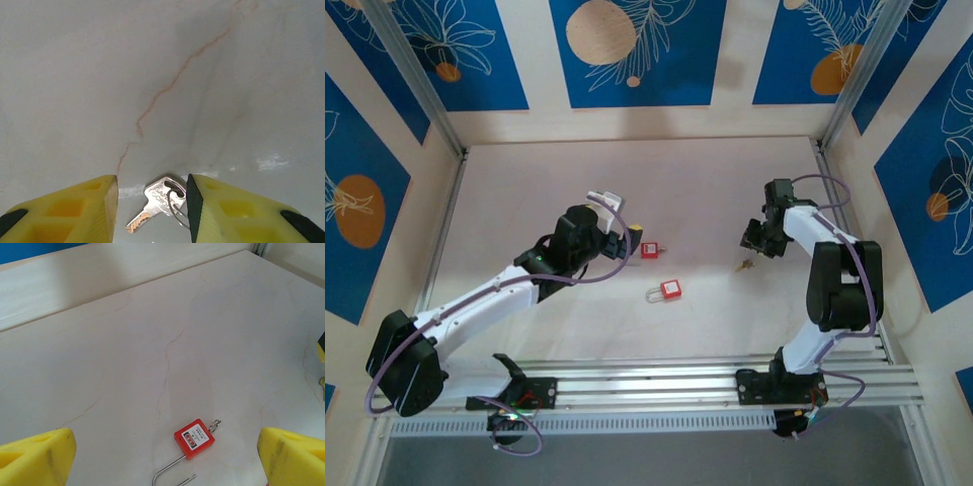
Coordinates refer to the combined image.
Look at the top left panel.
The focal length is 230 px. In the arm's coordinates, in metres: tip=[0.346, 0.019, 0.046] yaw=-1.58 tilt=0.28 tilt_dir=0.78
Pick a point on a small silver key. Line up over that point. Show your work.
Small silver key: pixel (157, 196)
Going straight down, the gripper lands at: (165, 150)
Error right in the picture ≈ -0.004 m
Error up in the picture ≈ -0.031 m
Picture right, in the arm's axes = (cos(yaw), sin(yaw)) = (cos(-1.58), sin(-1.58)) = (-0.009, -1.000)
Picture up, in the arm's axes = (-sin(yaw), cos(yaw)) = (1.000, -0.009)
Move = error right × picture right + error up × picture up = -0.004 × (-0.009, -1.000) + (-0.031) × (1.000, -0.009) = (-0.031, 0.004) m
Goal = tip + move = (0.346, 0.019) + (-0.031, 0.004) = (0.315, 0.023) m
Distance to move = √((-0.031)² + 0.004²) = 0.031 m
Already lined up (within 0.02 m)? 0.031 ≥ 0.02, so no
